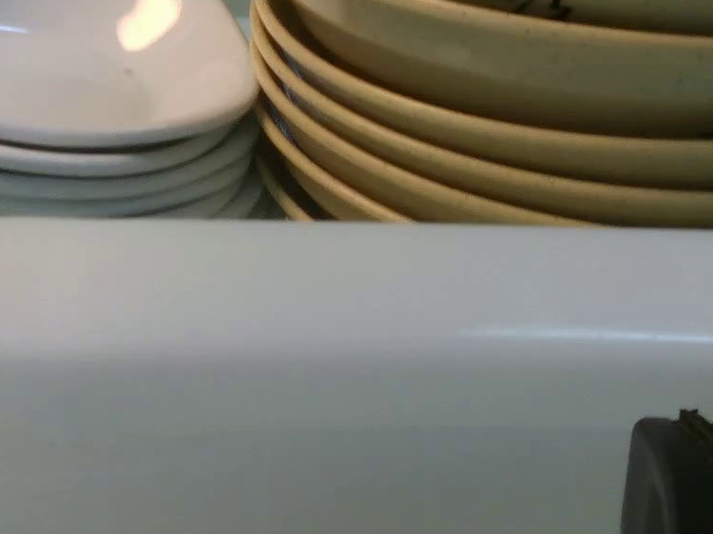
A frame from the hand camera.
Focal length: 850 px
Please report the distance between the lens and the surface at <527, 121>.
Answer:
That's 0.21 metres.
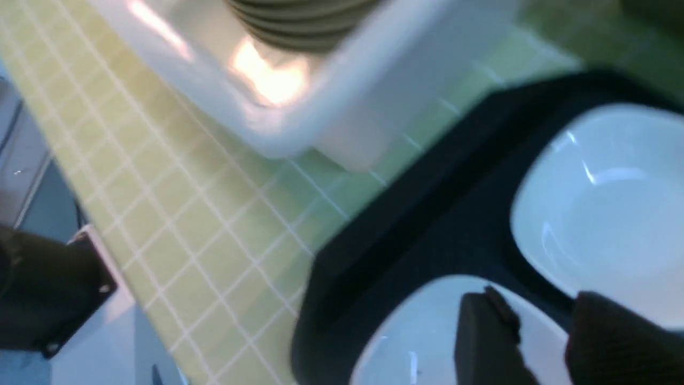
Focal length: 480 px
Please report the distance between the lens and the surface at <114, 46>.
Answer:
That's 0.57 metres.
